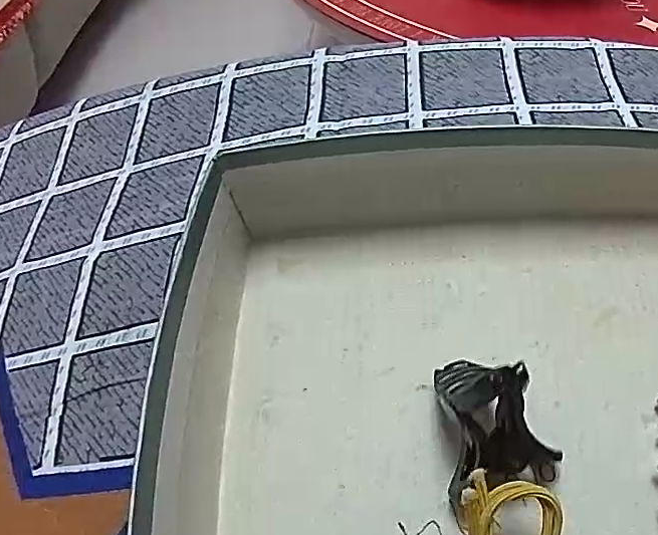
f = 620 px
Prompt: What is the depth value of the surface at x=452, y=255? (in m) Round it.
Response: 0.17 m

Prompt: From the camera's point of view, how much farther is the surface at x=376, y=20 than the surface at x=509, y=337? (in m) Round it.
Response: 0.35 m

Prompt: Between the surface at x=110, y=204 and the surface at x=569, y=232, how far is it? (in m) Round it.
Response: 0.17 m

Prompt: How much distance lies between the surface at x=376, y=20 and the surface at x=509, y=337, point to point? (in m) Round it.
Response: 0.42 m

